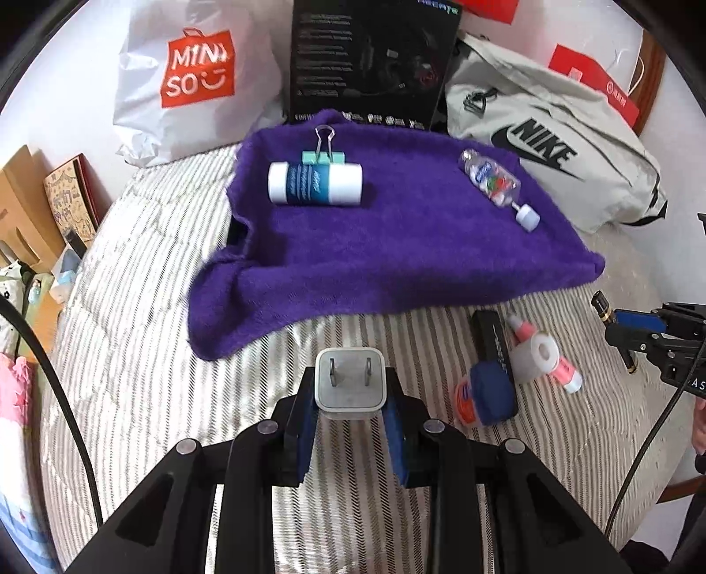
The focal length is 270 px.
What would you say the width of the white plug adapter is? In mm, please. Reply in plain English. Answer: I'd put it at 26 mm.
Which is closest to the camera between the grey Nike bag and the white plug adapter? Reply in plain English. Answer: It's the white plug adapter.
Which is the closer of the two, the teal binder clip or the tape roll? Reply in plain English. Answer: Should be the tape roll.
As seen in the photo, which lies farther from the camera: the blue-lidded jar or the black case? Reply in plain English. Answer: The black case is further away.
